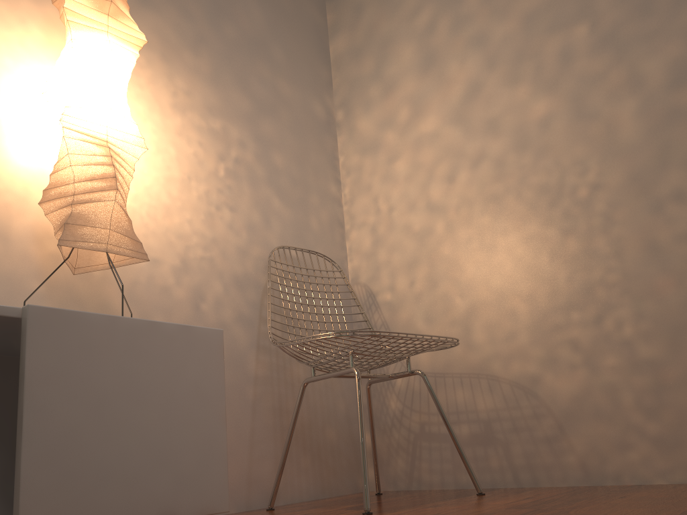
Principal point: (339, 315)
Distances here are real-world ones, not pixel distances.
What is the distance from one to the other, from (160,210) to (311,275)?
0.59 metres

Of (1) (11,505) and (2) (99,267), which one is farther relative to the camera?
(2) (99,267)

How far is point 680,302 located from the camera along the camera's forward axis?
1.66m

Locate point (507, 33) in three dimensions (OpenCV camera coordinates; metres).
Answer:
(0.60, -1.01, 2.12)

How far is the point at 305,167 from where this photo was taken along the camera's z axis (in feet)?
7.90

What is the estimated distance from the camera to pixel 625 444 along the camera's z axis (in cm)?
171

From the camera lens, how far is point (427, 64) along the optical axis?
2341 millimetres

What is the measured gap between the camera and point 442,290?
217cm

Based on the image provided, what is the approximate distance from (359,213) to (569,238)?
35.5 inches

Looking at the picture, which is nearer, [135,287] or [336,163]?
[135,287]

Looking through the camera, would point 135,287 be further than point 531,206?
No

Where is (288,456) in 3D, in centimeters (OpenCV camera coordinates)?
(-17, 48, 201)

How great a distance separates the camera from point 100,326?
110cm

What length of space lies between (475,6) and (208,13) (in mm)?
994

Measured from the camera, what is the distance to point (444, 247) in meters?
2.19

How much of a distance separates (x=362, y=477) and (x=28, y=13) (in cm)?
154

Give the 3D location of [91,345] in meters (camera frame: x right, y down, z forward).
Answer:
(-0.45, 0.06, 1.08)

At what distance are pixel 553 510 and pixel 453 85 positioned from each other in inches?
64.1

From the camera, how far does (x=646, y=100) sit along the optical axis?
178 centimetres

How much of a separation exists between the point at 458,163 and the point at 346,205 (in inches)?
21.4

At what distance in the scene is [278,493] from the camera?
1.94 m

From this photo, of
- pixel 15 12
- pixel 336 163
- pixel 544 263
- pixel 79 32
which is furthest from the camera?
pixel 336 163

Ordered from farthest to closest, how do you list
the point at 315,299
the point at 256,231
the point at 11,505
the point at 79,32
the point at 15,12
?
the point at 315,299, the point at 256,231, the point at 15,12, the point at 79,32, the point at 11,505
